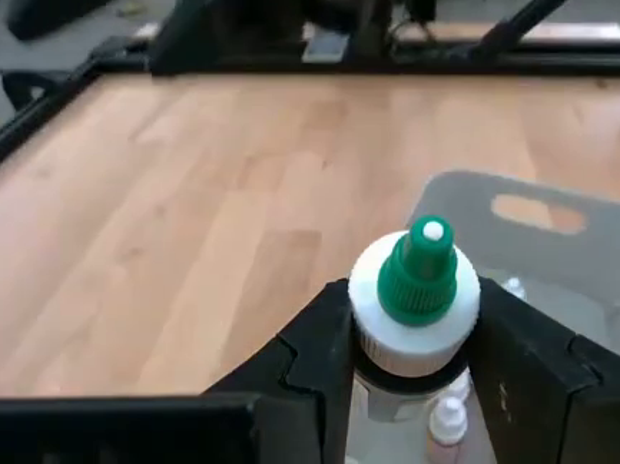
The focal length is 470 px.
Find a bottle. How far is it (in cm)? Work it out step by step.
Pixel: (448, 414)
Edge pixels: (428, 429), (466, 432)
Span in pixels = sqrt((466 - 428)**2 + (432 - 429)**2) = 38 px
Physical span ~ 1.8 cm
Distance = focal length * physical span / span in pixels = 470 * 1.8 / 38 = 22.3 cm
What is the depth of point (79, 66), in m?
0.60
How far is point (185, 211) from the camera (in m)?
0.40
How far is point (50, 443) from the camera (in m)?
0.04
